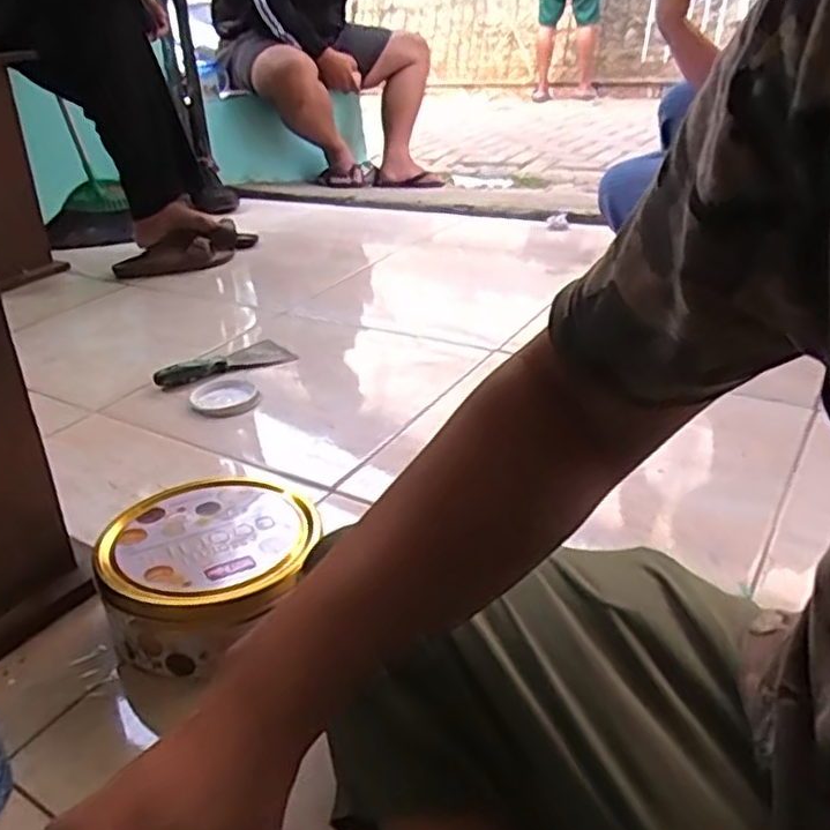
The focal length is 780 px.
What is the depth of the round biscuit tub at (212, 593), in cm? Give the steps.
Edges: (310, 500), (131, 709)
True size: about 23.1 cm
Size in the image = sqrt((310 - 131)^2 + (709 - 500)^2) = 275 px
Distance from the camera = focal length * true size / size in the image = 780 * 23.1 / 275 = 65.5 cm
